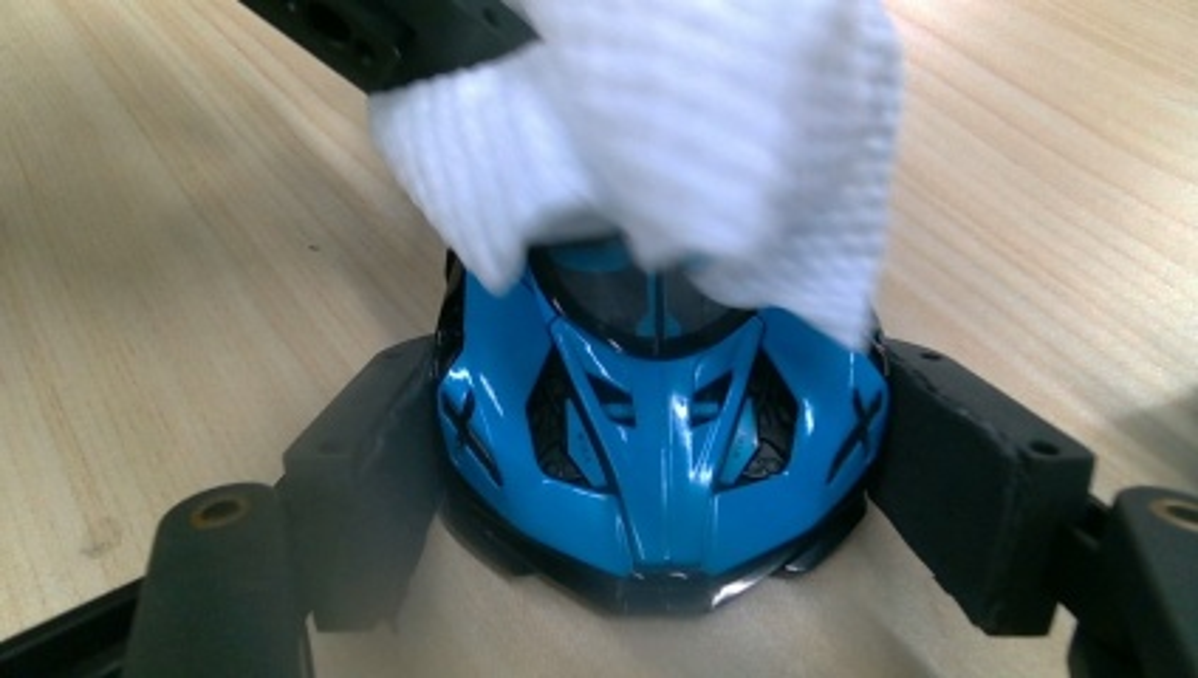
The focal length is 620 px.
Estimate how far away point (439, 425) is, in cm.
7.8
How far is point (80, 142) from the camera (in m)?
0.14
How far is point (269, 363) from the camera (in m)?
0.11
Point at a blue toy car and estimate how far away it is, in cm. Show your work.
Pixel: (662, 419)
Endpoints: (437, 348), (849, 527)
Span in pixels = sqrt((849 - 437)^2 + (527 - 348)^2) = 449 px
Physical span ≈ 5.9 cm
Distance = focal length * physical span / span in pixels = 620 * 5.9 / 449 = 8.1 cm
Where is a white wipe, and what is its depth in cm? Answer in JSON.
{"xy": [693, 117], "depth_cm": 7.0}
